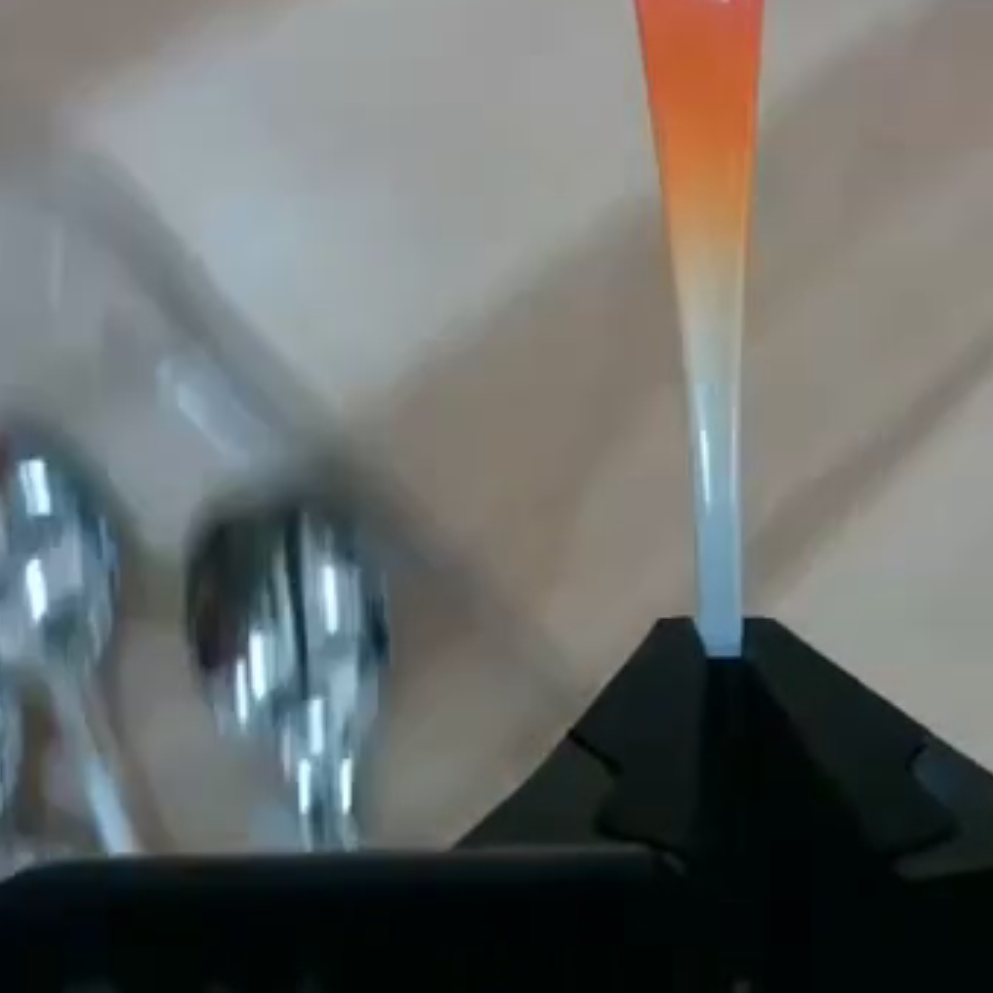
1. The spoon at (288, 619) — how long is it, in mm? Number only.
67
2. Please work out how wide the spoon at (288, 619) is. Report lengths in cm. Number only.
4.2
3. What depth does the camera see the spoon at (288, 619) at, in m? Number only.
0.230
